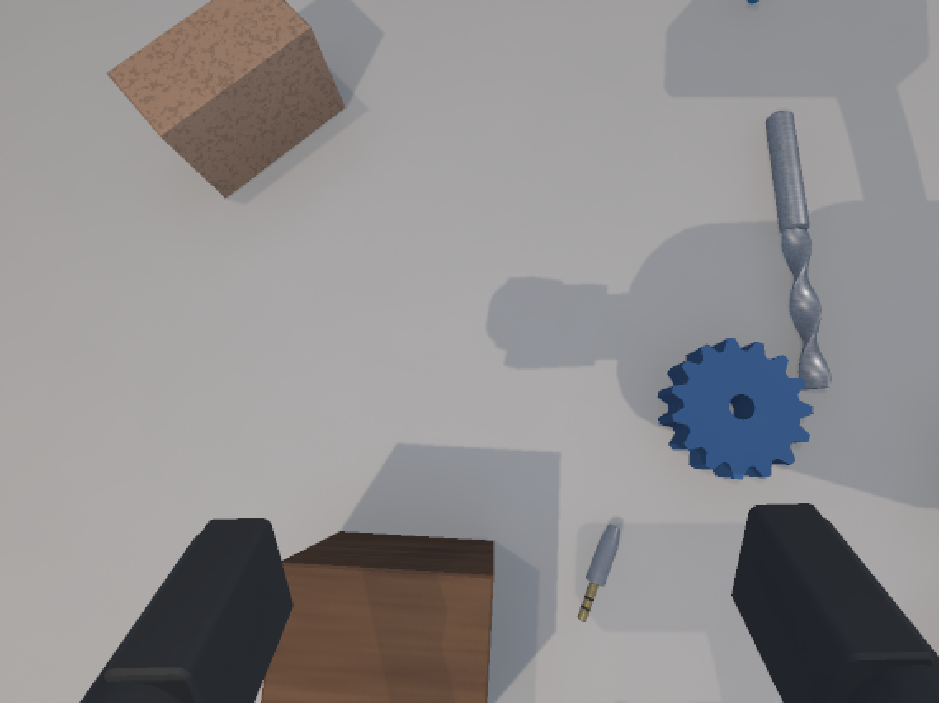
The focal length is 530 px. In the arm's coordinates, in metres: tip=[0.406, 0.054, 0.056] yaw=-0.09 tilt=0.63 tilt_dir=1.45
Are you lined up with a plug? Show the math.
Plug: at (599, 568)
Where the gripper would land, going straight down: (500, 498)
Gap right in the image ≈ 0.034 m
Gap up in the image ≈ -0.025 m
Image right, in the arm's axes = (cos(yaw), sin(yaw)) = (cos(-0.09), sin(-0.09)) = (0.996, -0.090)
Image up, in the arm's axes = (-sin(yaw), cos(yaw)) = (0.090, 0.996)
Move = gap right × image right + gap up × image up = 0.034 × (0.996, -0.090) + (-0.025) × (0.090, 0.996) = (0.032, -0.028) m
Goal = tip + move = (0.406, 0.054) + (0.032, -0.028) = (0.438, 0.026) m
Distance to move = √(0.032² + (-0.028)²) = 0.043 m
Lined up (within 0.02 m)? 0.043 ≥ 0.02, so no
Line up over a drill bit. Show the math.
Drill bit: at (796, 243)
Where the gripper would land, going straight down: (500, 498)
Gap right in the image ≈ 0.123 m
Gap up in the image ≈ 0.098 m
Image right, in the arm's axes = (cos(yaw), sin(yaw)) = (cos(-0.09), sin(-0.09)) = (0.996, -0.090)
Image up, in the arm's axes = (-sin(yaw), cos(yaw)) = (0.090, 0.996)
Move = gap right × image right + gap up × image up = 0.123 × (0.996, -0.090) + 0.098 × (0.090, 0.996) = (0.131, 0.087) m
Goal = tip + move = (0.406, 0.054) + (0.131, 0.087) = (0.537, 0.141) m
Distance to move = √(0.131² + 0.087²) = 0.157 m
Lined up before the move (within 0.02 m)? 0.157 ≥ 0.02, so no
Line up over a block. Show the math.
Block: at (383, 639)
Where the gripper would land, going straight down: (500, 498)
Gap right in the image ≈ -0.032 m
Gap up in the image ≈ -0.030 m
Image right, in the arm's axes = (cos(yaw), sin(yaw)) = (cos(-0.09), sin(-0.09)) = (0.996, -0.090)
Image up, in the arm's axes = (-sin(yaw), cos(yaw)) = (0.090, 0.996)
Move = gap right × image right + gap up × image up = -0.032 × (0.996, -0.090) + (-0.030) × (0.090, 0.996) = (-0.035, -0.027) m
Goal = tip + move = (0.406, 0.054) + (-0.035, -0.027) = (0.371, 0.027) m
Distance to move = √((-0.035)² + (-0.027)²) = 0.044 m
Lined up before the move (within 0.02 m)? 0.044 ≥ 0.02, so no
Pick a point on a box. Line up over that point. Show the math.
Box: at (233, 83)
Where the gripper would land, going straight down: (500, 498)
Gap right in the image ≈ -0.092 m
Gap up in the image ≈ 0.148 m
Image right, in the arm's axes = (cos(yaw), sin(yaw)) = (cos(-0.09), sin(-0.09)) = (0.996, -0.090)
Image up, in the arm's axes = (-sin(yaw), cos(yaw)) = (0.090, 0.996)
Move = gap right × image right + gap up × image up = -0.092 × (0.996, -0.090) + 0.148 × (0.090, 0.996) = (-0.078, 0.156) m
Goal = tip + move = (0.406, 0.054) + (-0.078, 0.156) = (0.328, 0.210) m
Distance to move = √((-0.078)² + 0.156²) = 0.174 m
Lined up before the move (within 0.02 m)? 0.174 ≥ 0.02, so no
